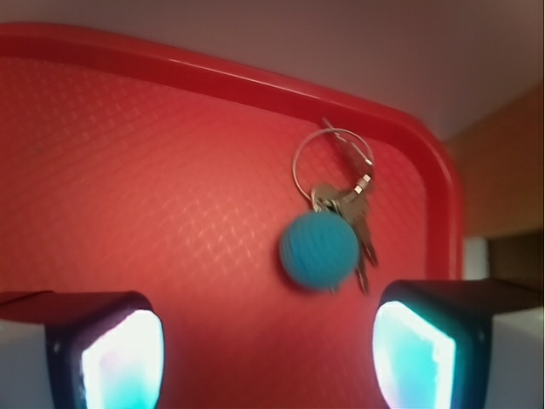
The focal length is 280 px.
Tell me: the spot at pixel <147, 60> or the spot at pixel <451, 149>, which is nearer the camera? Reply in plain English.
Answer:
The spot at pixel <147, 60> is closer to the camera.
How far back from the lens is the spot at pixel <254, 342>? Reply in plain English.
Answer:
Close to 152mm.
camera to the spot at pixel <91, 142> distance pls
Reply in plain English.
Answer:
It's about 157mm away.
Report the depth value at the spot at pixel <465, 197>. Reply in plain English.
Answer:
I'd say 177mm.
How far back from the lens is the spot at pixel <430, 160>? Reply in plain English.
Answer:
Its depth is about 183mm.
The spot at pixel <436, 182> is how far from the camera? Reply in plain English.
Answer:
Its depth is about 182mm.
